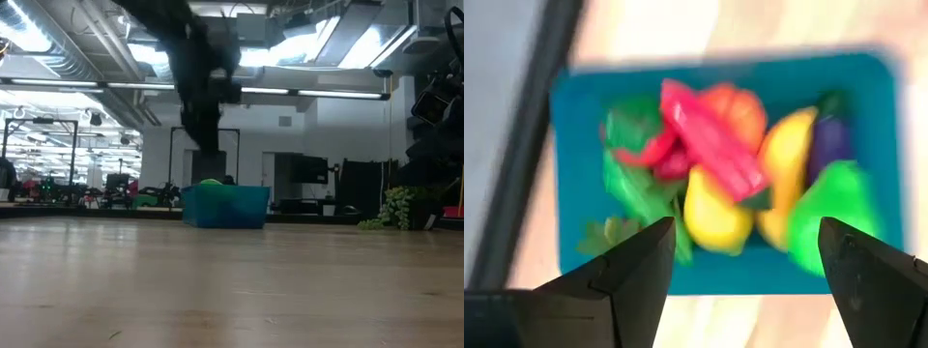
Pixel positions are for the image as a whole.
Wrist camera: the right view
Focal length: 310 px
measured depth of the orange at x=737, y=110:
6.9 inches
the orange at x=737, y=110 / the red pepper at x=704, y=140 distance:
1.1 inches
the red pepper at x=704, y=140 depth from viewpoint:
6.5 inches
